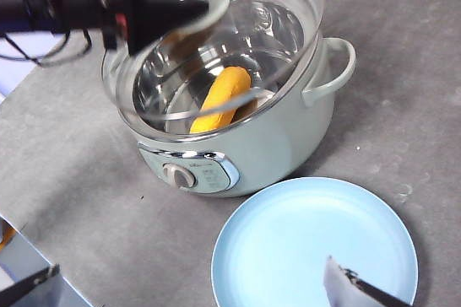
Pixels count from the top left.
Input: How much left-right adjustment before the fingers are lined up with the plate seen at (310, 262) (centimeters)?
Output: Right by 12.0 centimeters
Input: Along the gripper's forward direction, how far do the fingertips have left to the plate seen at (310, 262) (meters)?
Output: ~0.237 meters
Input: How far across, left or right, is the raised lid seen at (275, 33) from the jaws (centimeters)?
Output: Right by 9.6 centimeters
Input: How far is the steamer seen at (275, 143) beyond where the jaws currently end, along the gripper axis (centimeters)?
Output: ~27.3 centimeters
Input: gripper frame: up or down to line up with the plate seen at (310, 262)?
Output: Down
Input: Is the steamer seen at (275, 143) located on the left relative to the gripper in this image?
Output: No
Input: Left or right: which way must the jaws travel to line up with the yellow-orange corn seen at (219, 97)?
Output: Right
